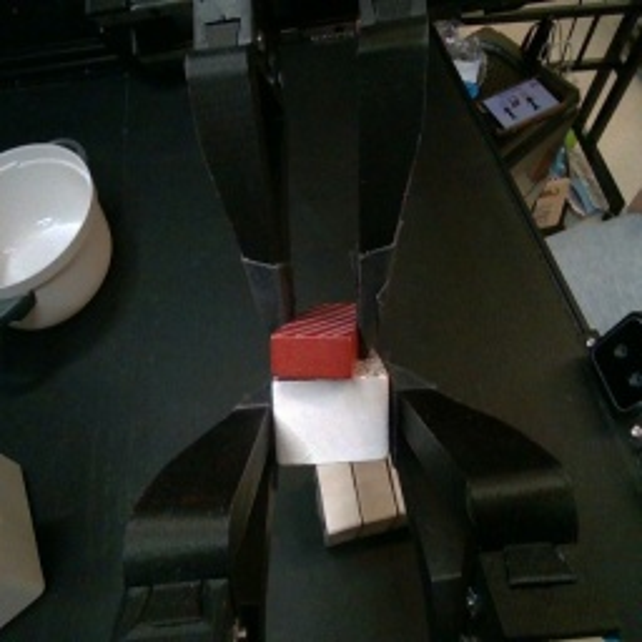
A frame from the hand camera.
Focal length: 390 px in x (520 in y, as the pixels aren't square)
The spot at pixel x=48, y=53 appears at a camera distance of 479 mm.
